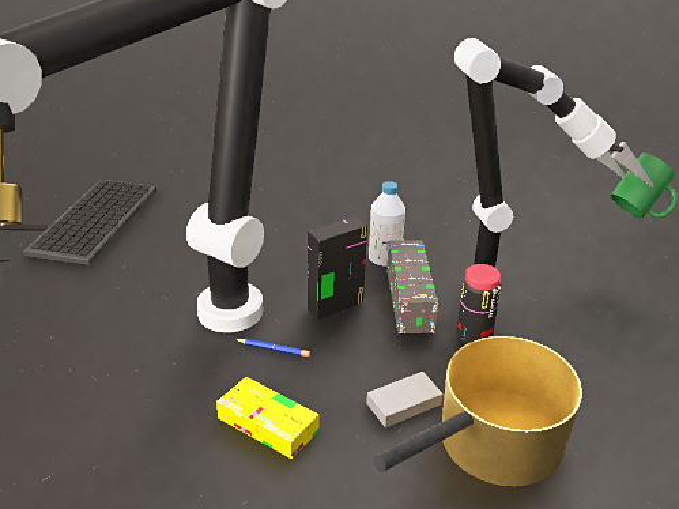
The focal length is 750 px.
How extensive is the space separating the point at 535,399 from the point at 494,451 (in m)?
0.198

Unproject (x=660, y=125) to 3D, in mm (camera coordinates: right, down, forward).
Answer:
(972, -390, 2178)

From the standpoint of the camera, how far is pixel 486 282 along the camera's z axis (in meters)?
1.252

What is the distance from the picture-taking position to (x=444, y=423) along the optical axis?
1011mm

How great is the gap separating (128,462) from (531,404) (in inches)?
24.15

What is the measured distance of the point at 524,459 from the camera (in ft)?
3.426

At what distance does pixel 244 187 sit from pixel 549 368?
1.864 feet

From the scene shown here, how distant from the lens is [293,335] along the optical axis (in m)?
1.351

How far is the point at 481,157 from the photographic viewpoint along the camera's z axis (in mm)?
1262

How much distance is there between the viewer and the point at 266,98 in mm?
2228

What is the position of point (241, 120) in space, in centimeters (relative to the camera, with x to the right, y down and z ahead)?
(-15.1, -20.9, 119.3)

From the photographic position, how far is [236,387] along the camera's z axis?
3.912 feet

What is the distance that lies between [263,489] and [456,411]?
0.947ft

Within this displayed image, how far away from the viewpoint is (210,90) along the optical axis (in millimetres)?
2262

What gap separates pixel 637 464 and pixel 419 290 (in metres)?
0.465

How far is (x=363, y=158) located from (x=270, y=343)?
0.751 meters

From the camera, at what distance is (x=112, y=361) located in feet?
4.242

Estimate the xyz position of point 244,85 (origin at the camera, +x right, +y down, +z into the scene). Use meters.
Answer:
(-0.144, -0.259, 1.170)
